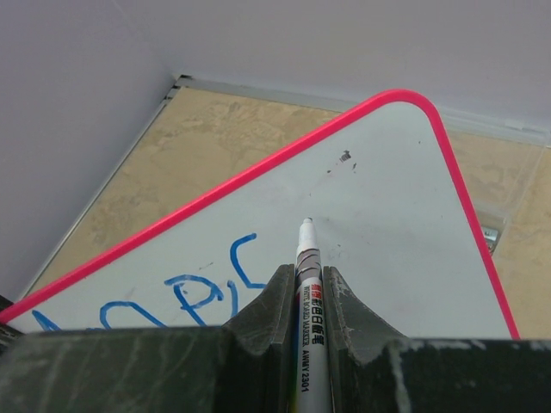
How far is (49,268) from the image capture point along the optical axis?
648 mm

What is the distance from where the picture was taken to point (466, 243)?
0.722 feet

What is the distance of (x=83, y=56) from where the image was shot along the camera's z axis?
2.160 feet

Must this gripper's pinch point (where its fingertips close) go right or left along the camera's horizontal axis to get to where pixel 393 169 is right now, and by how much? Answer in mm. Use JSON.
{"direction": "right", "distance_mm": 51}

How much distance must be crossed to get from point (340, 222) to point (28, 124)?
60.1 centimetres

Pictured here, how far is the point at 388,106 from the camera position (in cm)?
19.1

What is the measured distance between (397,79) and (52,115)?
1.788 ft

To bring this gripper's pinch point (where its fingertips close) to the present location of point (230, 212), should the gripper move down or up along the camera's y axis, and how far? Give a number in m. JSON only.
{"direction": "up", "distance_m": 0.025}

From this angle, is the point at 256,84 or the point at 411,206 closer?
the point at 411,206

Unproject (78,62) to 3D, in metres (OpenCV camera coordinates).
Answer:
(-0.322, -0.238, 0.655)

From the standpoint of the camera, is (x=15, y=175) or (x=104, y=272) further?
(x=15, y=175)

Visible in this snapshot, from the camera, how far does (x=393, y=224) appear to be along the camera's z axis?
213mm

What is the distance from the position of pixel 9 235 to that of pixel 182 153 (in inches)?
11.79

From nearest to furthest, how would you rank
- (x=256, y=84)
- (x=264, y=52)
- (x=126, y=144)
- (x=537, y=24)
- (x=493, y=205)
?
(x=537, y=24), (x=493, y=205), (x=264, y=52), (x=256, y=84), (x=126, y=144)

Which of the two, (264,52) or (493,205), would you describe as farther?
(264,52)

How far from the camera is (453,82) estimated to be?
437 mm

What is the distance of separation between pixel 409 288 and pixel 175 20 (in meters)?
0.591

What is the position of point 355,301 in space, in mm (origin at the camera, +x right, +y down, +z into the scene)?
(22, 26, 101)

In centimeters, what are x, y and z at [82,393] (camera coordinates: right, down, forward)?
(-1.6, 1.6, 3.3)

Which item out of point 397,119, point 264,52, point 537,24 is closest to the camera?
point 397,119

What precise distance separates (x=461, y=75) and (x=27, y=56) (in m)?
0.616

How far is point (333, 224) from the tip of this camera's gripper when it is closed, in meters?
0.068

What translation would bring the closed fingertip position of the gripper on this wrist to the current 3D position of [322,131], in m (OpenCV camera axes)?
(0.010, -0.067, 0.045)

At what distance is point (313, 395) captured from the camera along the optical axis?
0.274ft

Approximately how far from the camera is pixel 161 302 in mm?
219

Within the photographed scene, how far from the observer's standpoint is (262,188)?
20.1 cm

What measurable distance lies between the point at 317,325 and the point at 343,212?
0.386ft
